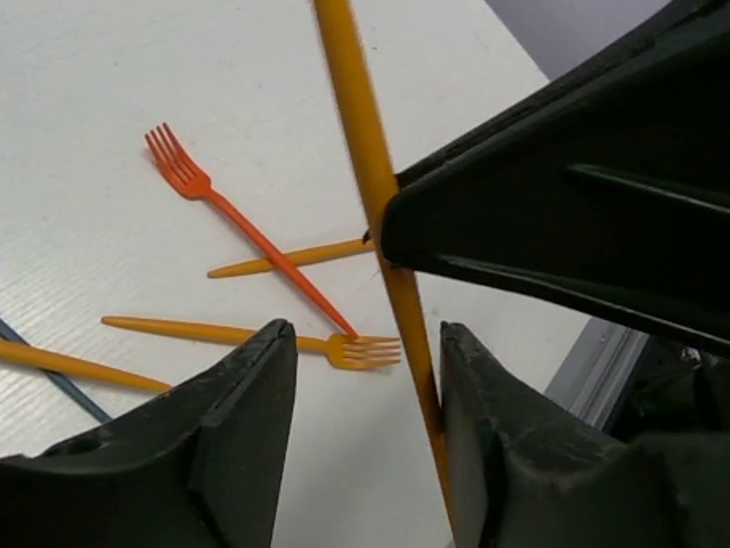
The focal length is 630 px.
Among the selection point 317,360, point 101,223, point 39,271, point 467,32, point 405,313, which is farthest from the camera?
point 467,32

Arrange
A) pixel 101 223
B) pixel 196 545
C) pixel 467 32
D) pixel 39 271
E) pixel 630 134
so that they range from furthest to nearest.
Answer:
pixel 467 32
pixel 101 223
pixel 39 271
pixel 630 134
pixel 196 545

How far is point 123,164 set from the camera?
14.76 inches

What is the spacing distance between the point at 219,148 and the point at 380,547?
10.54 inches

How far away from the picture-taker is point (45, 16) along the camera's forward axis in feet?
1.264

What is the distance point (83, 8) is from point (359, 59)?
368 millimetres

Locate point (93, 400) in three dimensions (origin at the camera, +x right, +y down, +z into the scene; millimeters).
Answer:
(-136, 64, 318)

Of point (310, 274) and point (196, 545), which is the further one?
point (310, 274)

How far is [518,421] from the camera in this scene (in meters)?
0.086

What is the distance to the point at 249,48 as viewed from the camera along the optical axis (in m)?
0.458

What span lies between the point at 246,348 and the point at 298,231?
0.299m

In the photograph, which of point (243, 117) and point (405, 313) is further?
point (243, 117)

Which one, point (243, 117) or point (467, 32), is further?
point (467, 32)

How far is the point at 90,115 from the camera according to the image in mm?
376

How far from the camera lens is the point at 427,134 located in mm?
523

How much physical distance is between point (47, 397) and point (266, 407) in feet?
0.798

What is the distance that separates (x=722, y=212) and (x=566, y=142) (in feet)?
0.098

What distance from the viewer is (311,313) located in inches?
15.81

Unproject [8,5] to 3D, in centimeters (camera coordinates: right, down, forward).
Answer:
(-21.3, -16.0, 37.6)

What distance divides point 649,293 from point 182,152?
33.5cm

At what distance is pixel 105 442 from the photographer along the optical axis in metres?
0.078

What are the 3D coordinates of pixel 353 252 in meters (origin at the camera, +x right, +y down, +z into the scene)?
(-0.008, -0.015, 0.436)

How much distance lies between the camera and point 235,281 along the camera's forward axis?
38.3 centimetres
